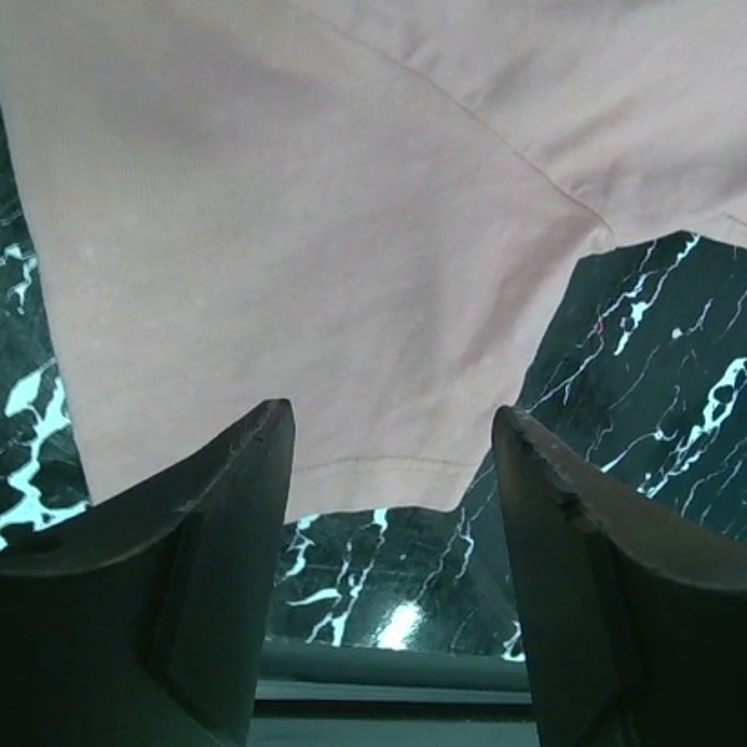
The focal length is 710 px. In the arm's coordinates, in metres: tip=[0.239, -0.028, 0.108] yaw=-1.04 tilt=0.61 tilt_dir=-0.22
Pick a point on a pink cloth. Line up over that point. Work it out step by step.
Pink cloth: pixel (329, 126)
Where the gripper would land: (269, 274)
Error right in the image ≈ 0.020 m
Error up in the image ≈ 0.045 m
Image right, in the arm's axes = (cos(yaw), sin(yaw)) = (cos(-1.04), sin(-1.04)) = (0.506, -0.862)
Image up, in the arm's axes = (-sin(yaw), cos(yaw)) = (0.862, 0.506)
Move = error right · image right + error up · image up = 0.020 · (0.506, -0.862) + 0.045 · (0.862, 0.506) = (0.049, 0.006) m
Target = tip + move = (0.239, -0.028) + (0.049, 0.006) = (0.288, -0.022) m
Distance to move = √(0.049² + 0.006²) = 0.049 m
Already lined up (within 0.02 m)? 0.049 ≥ 0.02, so no
